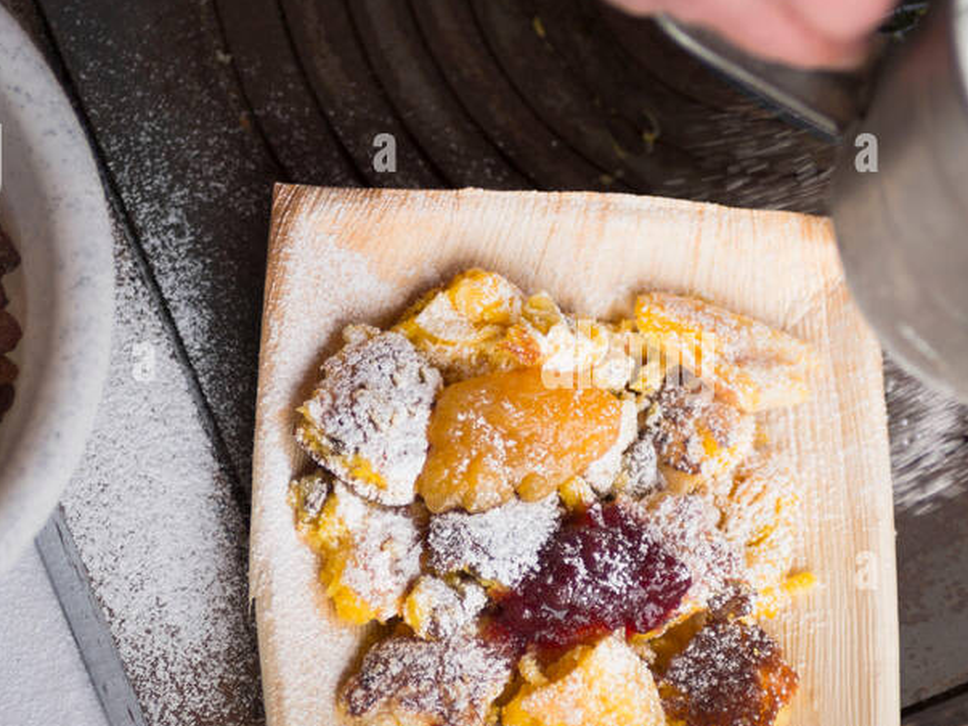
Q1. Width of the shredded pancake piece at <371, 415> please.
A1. About 33 millimetres.

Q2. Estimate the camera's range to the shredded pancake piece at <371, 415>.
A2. About 573 millimetres.

